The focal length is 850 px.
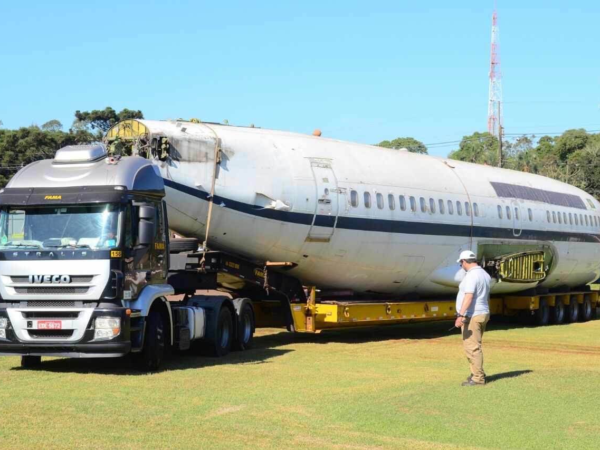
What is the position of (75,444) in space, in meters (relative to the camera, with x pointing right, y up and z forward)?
(-2.20, -2.15, 8.28)

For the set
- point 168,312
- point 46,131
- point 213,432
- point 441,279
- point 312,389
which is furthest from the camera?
point 46,131

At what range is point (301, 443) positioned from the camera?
853cm

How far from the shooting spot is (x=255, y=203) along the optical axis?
55.7ft

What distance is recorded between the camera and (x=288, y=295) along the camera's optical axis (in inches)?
728

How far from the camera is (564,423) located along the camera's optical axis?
31.7 ft

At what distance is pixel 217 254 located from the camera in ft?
56.1

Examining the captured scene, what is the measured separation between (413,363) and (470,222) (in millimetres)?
7355

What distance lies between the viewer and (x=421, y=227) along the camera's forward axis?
20.1 m

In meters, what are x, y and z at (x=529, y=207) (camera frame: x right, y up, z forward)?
(6.65, 0.52, 24.71)

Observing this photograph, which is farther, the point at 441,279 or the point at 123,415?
the point at 441,279

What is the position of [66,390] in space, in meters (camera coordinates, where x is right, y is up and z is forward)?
(-3.16, -2.24, 11.45)

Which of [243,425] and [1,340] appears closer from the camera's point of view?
[243,425]

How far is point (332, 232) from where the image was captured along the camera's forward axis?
18.1 metres

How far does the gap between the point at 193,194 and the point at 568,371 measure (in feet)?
24.5

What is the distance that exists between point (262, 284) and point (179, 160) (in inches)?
132

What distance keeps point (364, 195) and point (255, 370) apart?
20.5 feet

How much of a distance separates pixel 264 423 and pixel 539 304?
17.9m

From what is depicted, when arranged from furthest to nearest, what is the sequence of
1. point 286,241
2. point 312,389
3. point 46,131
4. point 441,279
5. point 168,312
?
point 46,131 → point 441,279 → point 286,241 → point 168,312 → point 312,389

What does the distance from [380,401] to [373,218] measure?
830 cm

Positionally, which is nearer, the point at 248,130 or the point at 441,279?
the point at 248,130

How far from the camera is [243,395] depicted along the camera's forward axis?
11.3 metres

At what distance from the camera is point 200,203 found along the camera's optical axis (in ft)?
53.5
